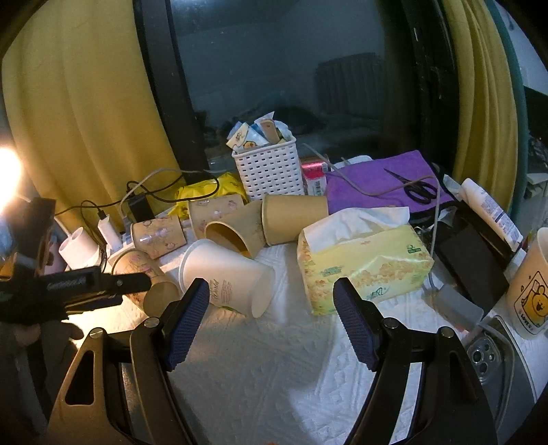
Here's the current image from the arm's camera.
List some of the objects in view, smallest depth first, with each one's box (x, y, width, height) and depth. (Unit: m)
- yellow tissue pack: [297, 224, 137, 91], 0.160 m
- white paper cup: [179, 239, 96, 79], 0.180 m
- brown paper cup: [142, 276, 40, 41], 0.210 m
- brown paper cup: [205, 201, 61, 57], 0.230 m
- brown paper cup: [262, 195, 66, 51], 0.250 m
- black scissors: [384, 168, 53, 37], 0.255 m
- brown paper cup: [131, 215, 56, 44], 0.296 m
- brown paper cup: [188, 194, 56, 45], 0.298 m
- white tube: [98, 215, 25, 37], 0.313 m
- purple cloth: [325, 150, 129, 64], 0.315 m
- white plastic basket: [232, 137, 73, 64], 0.319 m
- yellow plastic bag: [170, 172, 78, 47], 0.359 m

